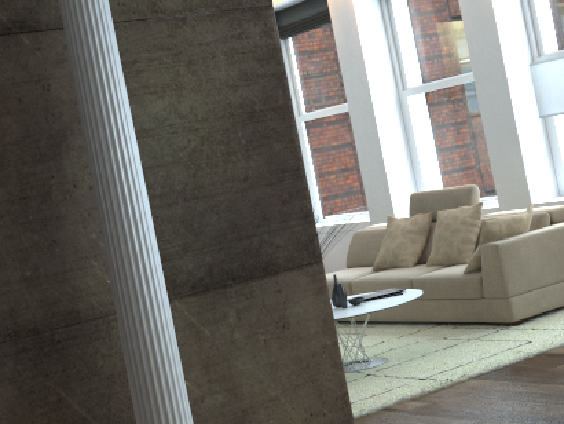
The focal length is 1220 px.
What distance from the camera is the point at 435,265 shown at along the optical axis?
9379 mm

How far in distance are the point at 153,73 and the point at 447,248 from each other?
5.21 meters

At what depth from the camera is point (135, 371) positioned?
400cm

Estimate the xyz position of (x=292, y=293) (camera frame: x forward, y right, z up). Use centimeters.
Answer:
(463, 4, -31)

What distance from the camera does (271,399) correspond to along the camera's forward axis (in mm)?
4553

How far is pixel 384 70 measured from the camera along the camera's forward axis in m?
11.6

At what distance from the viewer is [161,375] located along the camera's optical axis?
3.98 metres

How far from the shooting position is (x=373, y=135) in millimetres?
11539

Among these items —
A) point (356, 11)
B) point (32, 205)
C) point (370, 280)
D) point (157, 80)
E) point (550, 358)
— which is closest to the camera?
point (32, 205)

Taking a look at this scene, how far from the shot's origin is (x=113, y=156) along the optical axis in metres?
3.96

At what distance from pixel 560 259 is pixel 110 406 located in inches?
196

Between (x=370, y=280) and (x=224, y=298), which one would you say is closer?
(x=224, y=298)

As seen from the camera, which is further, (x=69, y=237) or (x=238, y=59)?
(x=238, y=59)

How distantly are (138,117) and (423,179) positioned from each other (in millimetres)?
7460

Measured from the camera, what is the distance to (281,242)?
15.2 feet

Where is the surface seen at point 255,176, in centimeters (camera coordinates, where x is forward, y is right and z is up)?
(458, -10, 13)

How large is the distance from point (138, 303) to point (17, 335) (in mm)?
429

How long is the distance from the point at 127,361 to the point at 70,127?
83 centimetres

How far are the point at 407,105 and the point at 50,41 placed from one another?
25.1ft

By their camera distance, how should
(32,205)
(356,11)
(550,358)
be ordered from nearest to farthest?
(32,205) → (550,358) → (356,11)

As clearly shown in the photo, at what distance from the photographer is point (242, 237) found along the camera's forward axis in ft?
14.9

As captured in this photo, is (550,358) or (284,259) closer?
(284,259)

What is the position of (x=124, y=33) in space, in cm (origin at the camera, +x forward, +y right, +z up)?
(433, -56, 64)
